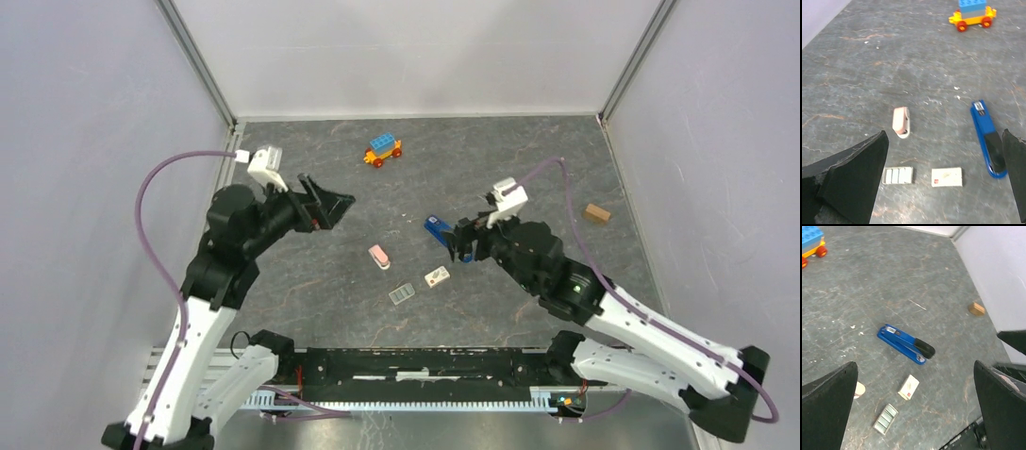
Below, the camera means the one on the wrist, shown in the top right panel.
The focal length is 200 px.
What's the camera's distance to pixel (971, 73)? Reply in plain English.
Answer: Somewhere near 18.0 inches.
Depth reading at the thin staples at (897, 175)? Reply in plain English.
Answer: Around 15.6 inches.
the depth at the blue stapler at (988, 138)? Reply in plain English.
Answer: Estimated at 13.0 inches.
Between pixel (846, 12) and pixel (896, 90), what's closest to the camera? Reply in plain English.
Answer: The nearer one is pixel (896, 90).
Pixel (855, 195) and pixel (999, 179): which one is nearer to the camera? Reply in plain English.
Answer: Should be pixel (855, 195).
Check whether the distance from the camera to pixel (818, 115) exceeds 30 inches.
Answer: No.
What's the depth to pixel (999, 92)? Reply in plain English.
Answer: 16.4 inches from the camera.
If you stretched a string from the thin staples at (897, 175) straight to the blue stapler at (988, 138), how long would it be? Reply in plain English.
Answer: Estimated: 7.3 inches.
